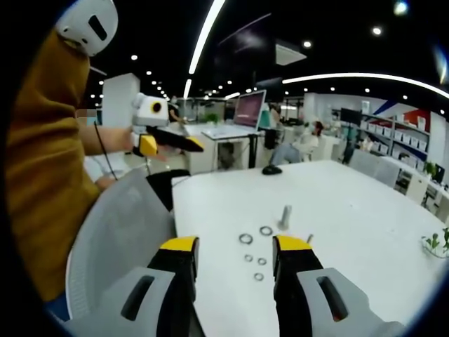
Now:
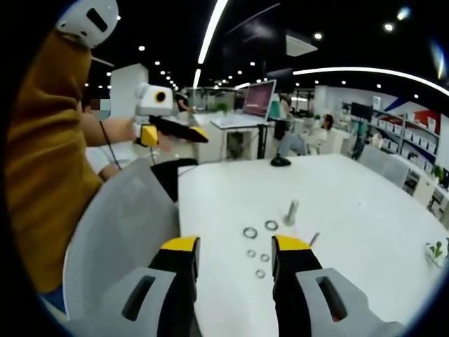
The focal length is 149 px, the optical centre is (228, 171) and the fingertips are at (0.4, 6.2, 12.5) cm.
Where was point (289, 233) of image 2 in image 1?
[287, 235]
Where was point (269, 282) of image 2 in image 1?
[268, 283]
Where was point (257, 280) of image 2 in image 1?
[255, 283]
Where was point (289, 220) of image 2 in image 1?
[283, 225]
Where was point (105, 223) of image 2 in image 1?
[103, 232]
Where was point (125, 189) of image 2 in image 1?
[121, 199]
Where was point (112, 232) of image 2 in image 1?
[110, 240]
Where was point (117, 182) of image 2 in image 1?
[114, 192]
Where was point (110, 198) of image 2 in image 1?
[109, 207]
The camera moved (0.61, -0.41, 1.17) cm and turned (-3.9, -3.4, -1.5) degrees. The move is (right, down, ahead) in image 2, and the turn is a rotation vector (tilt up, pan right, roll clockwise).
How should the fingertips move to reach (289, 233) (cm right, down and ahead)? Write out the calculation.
Same point in image 1: (287, 235)
Lens distortion: too large to triangulate
Estimated depth ~ 31.0 cm
Right of the camera ~ 14.2 cm
Down from the camera ~ 14.6 cm
From the fingertips = (right, down, depth) - fingertips = (14.2, 14.6, 31.0) - (0.4, 6.2, 12.5) = (13.8, 8.4, 18.5) cm
Is that point where the fingertips would close? no
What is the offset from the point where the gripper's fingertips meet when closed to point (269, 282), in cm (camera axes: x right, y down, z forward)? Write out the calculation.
Same point in image 1: (268, 283)
Lens distortion: too large to triangulate
Estimated depth ~ 20.3 cm
Right of the camera ~ 7.1 cm
Down from the camera ~ 19.6 cm
From the fingertips = (right, down, depth) - fingertips = (7.1, 19.6, 20.3) - (0.4, 6.2, 12.5) = (6.7, 13.4, 7.8) cm
Is that point where the fingertips would close? no
